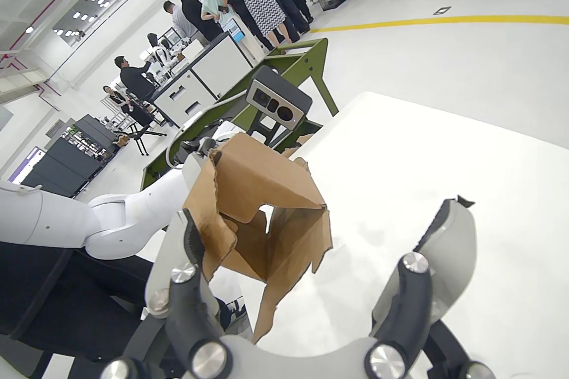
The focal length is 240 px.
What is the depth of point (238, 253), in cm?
18.4
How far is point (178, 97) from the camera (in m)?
1.457
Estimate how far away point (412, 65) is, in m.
1.764
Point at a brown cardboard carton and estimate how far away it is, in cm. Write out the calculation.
Location: (247, 175)
Endpoints: (212, 159), (299, 279)
Size in the image = √((299 − 212)² + (279 − 159)²) = 148 px
Actual size ≈ 9.3 cm
Depth = focal length × actual size / size in the image = 240 × 9.3 / 148 = 15.1 cm
